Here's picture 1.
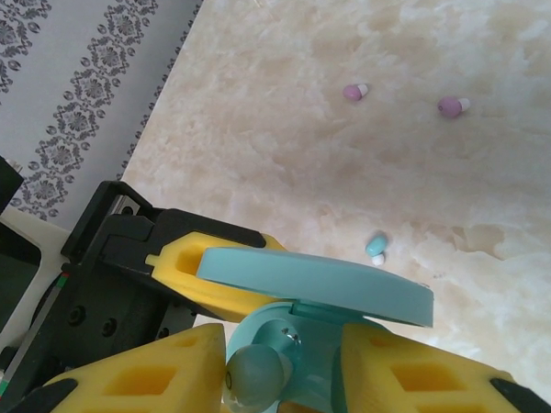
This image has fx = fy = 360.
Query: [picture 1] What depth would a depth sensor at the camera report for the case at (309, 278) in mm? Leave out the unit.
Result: 74
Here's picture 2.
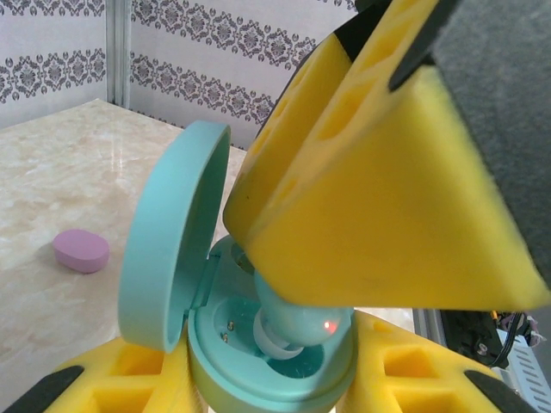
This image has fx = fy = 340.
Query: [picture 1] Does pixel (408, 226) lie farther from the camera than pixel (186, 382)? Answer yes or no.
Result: yes
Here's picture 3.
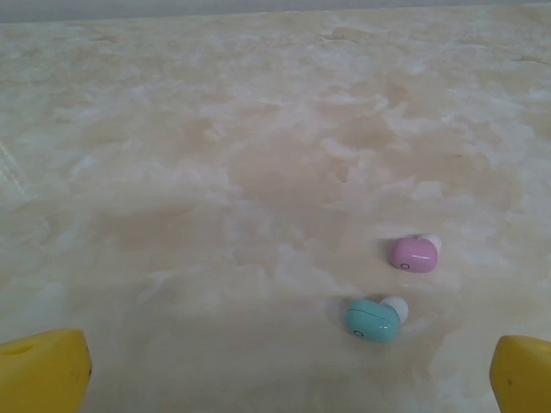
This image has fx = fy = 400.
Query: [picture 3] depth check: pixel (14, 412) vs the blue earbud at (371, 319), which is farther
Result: blue earbud at (371, 319)
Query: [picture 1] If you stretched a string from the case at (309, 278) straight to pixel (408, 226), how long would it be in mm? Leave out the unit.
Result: 285
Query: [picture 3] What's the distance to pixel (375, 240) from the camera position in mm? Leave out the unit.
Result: 203
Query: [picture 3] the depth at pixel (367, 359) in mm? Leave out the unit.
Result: 163
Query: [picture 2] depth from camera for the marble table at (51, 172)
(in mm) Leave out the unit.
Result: 500
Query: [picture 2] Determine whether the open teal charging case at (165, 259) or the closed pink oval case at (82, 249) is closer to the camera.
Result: open teal charging case
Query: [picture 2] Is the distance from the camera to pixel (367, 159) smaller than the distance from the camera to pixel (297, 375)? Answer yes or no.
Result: yes
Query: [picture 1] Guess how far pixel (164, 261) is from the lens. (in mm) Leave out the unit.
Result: 127
